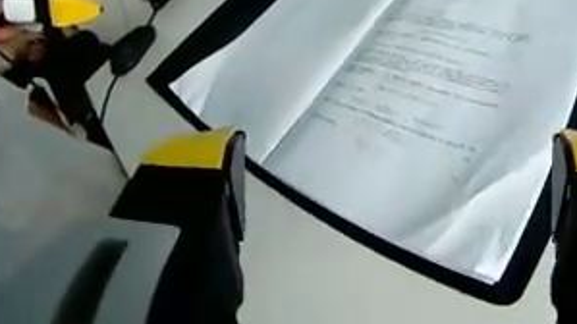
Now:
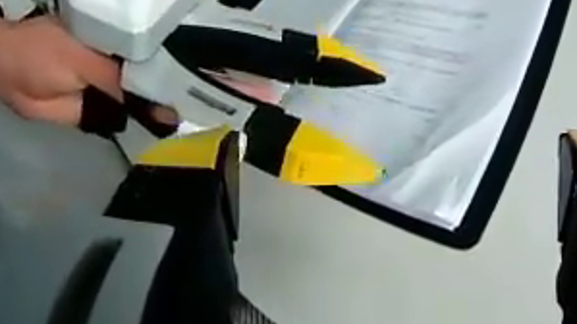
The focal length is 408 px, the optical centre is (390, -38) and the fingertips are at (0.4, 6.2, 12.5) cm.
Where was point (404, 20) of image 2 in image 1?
[434, 39]
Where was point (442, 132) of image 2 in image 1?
[483, 175]
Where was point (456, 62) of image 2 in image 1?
[496, 92]
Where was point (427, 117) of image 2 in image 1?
[466, 156]
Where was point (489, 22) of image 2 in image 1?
[531, 45]
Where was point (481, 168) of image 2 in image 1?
[525, 219]
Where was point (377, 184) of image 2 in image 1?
[410, 232]
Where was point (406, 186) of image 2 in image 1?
[443, 236]
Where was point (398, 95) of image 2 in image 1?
[431, 128]
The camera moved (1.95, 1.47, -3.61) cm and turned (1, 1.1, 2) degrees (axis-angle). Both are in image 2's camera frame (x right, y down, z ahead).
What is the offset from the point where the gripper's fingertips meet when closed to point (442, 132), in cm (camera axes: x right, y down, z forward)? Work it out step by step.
Match in image 1: (483, 175)
Lens distortion: too large to triangulate
Estimated depth ≈ 23.5 cm
Right of the camera ≈ 3.2 cm
Down from the camera ≈ 10.5 cm
From the fingertips = (right, down, depth) - fingertips = (3.2, 10.5, 23.5) - (0.4, 6.2, 12.5) = (2.8, 4.3, 11.0) cm
Between the fingers? no
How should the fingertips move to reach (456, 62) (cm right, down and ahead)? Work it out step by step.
Match in image 1: (496, 92)
Lens distortion: too large to triangulate
Estimated depth ≈ 28.6 cm
Right of the camera ≈ 4.8 cm
Down from the camera ≈ 7.2 cm
From the fingertips = (right, down, depth) - fingertips = (4.8, 7.2, 28.6) - (0.4, 6.2, 12.5) = (4.4, 1.0, 16.1) cm
Between the fingers? no
